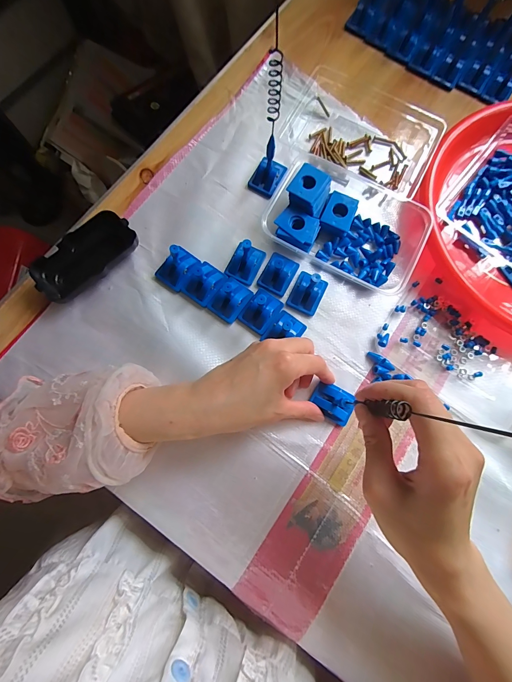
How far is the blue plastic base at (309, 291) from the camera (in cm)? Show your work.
Edge pixels: (317, 274), (298, 312)
Actual size: about 4.7 cm
Size in the image = sqrt((317 - 298)^2 + (312 - 274)^2) = 42 px
Focal length: about 310 px
Depth = focal length * actual size / size in the image = 310 * 4.7 / 42 = 34.7 cm
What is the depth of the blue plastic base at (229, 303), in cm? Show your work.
Edge pixels: (241, 284), (217, 316)
Actual size: about 4.4 cm
Size in the image = sqrt((241 - 217)^2 + (316 - 284)^2) = 40 px
Depth = focal length * actual size / size in the image = 310 * 4.4 / 40 = 34.1 cm
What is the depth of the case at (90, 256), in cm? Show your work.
Edge pixels: (37, 290), (128, 222)
Actual size: about 12.4 cm
Size in the image = sqrt((128 - 37)^2 + (290 - 222)^2) = 114 px
Depth = focal length * actual size / size in the image = 310 * 12.4 / 114 = 33.7 cm
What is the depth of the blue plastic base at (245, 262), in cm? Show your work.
Edge pixels: (248, 240), (229, 277)
Actual size: about 4.6 cm
Size in the image = sqrt((248 - 229)^2 + (277 - 240)^2) = 42 px
Depth = focal length * actual size / size in the image = 310 * 4.6 / 42 = 34.0 cm
